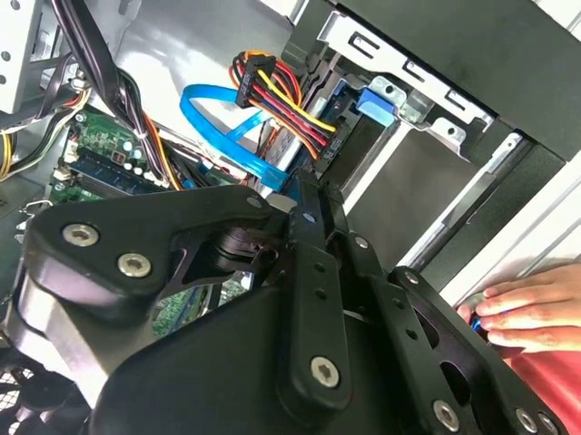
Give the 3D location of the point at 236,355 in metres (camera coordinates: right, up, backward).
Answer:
(-0.010, -0.027, -0.069)

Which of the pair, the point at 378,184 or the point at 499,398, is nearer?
the point at 499,398

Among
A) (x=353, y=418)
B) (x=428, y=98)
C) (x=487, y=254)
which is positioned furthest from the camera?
(x=487, y=254)

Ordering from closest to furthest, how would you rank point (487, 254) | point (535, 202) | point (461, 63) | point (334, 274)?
point (334, 274) < point (461, 63) < point (535, 202) < point (487, 254)

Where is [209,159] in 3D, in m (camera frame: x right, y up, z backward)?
(-0.060, 0.042, -0.271)

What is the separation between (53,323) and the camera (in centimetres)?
7.1

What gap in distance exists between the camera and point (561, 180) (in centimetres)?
35.6

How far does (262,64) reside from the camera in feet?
0.523

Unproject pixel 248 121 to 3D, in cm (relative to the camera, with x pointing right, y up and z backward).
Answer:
(-2.9, 6.6, -25.3)

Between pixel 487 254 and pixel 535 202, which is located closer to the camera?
pixel 535 202

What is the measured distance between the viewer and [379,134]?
0.172 m

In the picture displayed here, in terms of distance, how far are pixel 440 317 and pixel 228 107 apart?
0.261m

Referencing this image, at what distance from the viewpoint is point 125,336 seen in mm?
70

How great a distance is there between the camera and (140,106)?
0.791 ft

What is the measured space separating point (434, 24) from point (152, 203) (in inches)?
4.62

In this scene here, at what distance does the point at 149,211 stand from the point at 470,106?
0.134 meters

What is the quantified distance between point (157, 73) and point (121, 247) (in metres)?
0.269

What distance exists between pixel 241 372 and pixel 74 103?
0.283m

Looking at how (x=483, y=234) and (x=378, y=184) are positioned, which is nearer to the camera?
(x=483, y=234)

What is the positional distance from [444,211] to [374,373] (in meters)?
0.119

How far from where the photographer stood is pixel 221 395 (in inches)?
2.42

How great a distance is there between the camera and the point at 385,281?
0.106 meters

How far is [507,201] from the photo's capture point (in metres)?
0.166
